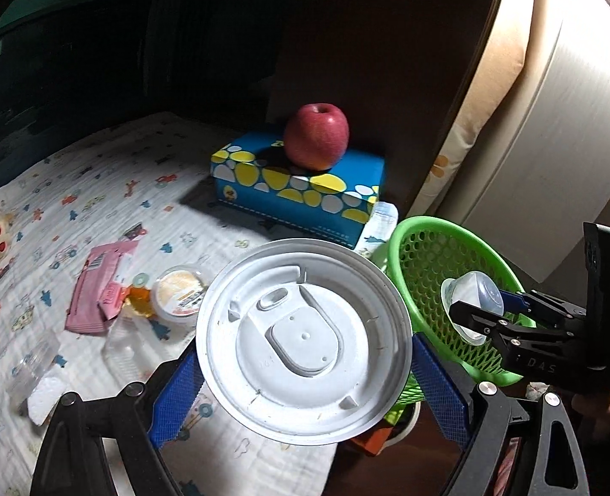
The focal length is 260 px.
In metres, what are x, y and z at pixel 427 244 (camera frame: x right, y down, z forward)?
(0.200, -0.007, 0.396)

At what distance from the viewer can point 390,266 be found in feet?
0.894

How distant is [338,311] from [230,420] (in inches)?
6.00

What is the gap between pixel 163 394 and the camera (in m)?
0.068

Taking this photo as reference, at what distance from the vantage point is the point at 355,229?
1.086ft

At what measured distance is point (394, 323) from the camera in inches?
4.50

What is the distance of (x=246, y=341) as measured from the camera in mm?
110

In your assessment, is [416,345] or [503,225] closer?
[416,345]

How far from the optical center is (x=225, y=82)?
22.00 inches

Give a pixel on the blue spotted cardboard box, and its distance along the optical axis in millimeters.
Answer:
(292, 187), 315 millimeters

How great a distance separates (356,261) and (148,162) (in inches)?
19.40

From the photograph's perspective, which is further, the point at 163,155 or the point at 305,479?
the point at 163,155

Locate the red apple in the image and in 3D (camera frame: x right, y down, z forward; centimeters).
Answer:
(316, 135), at (1.3, -12.8, 28.0)

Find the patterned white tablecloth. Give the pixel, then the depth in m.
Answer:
(108,212), 0.326 m

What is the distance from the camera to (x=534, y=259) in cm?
55.5

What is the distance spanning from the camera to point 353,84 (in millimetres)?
355

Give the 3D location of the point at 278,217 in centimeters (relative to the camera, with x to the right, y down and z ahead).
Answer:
(-3.7, -4.3, 36.5)

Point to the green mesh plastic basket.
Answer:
(428, 246)

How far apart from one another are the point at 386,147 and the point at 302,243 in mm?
341

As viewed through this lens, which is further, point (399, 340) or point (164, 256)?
point (164, 256)

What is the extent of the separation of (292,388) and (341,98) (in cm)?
41.5
